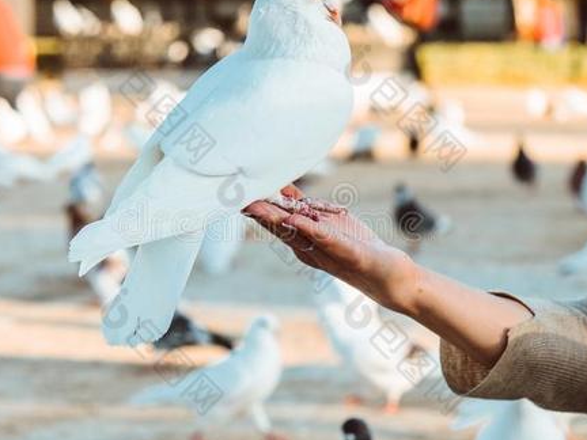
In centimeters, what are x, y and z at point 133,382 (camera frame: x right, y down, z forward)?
(-64, 66, 642)

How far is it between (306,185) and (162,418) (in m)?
6.39

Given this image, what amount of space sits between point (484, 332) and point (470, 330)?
0.03 metres

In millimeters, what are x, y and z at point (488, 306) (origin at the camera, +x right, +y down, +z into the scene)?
(298, 132, 2437)

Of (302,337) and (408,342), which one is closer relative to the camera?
(408,342)

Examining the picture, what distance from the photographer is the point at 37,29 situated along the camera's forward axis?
3291 centimetres

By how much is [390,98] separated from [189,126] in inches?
556

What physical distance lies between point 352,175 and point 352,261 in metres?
11.2

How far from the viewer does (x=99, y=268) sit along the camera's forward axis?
7.64 m

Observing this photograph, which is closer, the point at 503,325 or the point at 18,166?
the point at 503,325

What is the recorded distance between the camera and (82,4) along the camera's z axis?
33.9 m

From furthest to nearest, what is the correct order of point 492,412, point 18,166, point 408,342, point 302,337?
point 18,166 > point 302,337 > point 408,342 > point 492,412

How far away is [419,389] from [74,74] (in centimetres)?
1951

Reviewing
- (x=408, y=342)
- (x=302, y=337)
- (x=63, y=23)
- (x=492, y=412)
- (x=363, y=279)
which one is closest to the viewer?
(x=363, y=279)

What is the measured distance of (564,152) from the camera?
15.0 meters

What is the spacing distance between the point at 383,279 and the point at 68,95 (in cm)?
1969

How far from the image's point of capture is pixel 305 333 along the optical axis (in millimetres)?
7293

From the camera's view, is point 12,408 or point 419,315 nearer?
point 419,315

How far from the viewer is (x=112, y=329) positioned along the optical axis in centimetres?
219

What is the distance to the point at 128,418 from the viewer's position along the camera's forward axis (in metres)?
5.88

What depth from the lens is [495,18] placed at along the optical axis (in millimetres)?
36564

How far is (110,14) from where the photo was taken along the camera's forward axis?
107 feet

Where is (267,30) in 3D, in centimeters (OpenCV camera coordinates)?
(-4, -30, 250)
